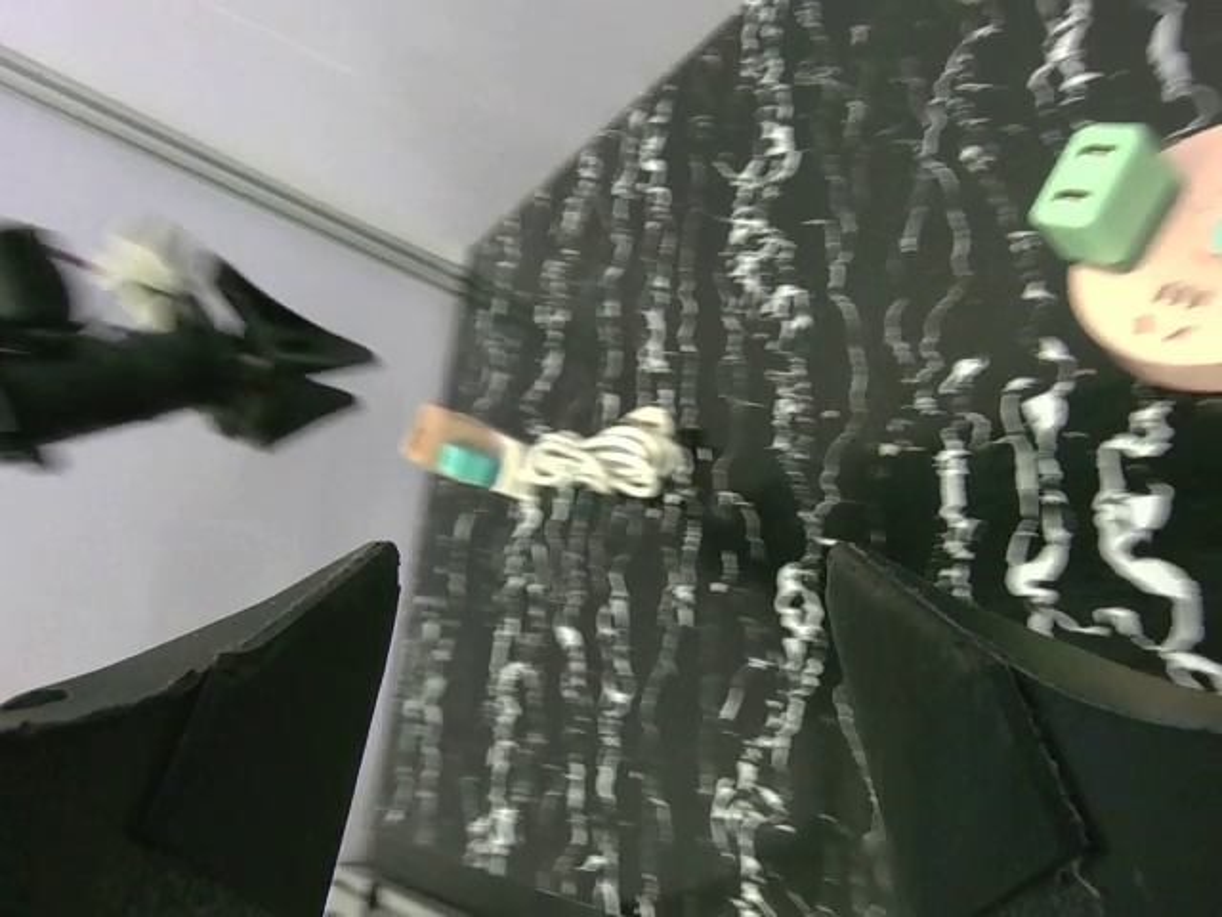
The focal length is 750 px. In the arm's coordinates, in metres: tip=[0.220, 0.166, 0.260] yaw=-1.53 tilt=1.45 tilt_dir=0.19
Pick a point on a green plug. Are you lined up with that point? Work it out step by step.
Green plug: at (1106, 190)
Going straight down, the gripper lands at: (1127, 709)
Offset right in the picture ≈ 0.074 m (measured parallel to the ground, though from here the point appears left of the landing spot)
Offset up in the picture ≈ 0.164 m
Picture right, in the arm's axes = (cos(yaw), sin(yaw)) = (cos(-1.53), sin(-1.53)) = (0.041, -0.999)
Picture up, in the arm's axes = (-sin(yaw), cos(yaw)) = (0.999, 0.041)
Move = offset right × picture right + offset up × picture up = 0.074 × (0.041, -0.999) + 0.164 × (0.999, 0.041) = (0.167, -0.067) m
Target = tip + move = (0.220, 0.166) + (0.167, -0.067) = (0.387, 0.099) m
Distance to move = √(0.167² + (-0.067)²) = 0.180 m
Lined up (within 0.02 m)? 0.180 ≥ 0.02, so no
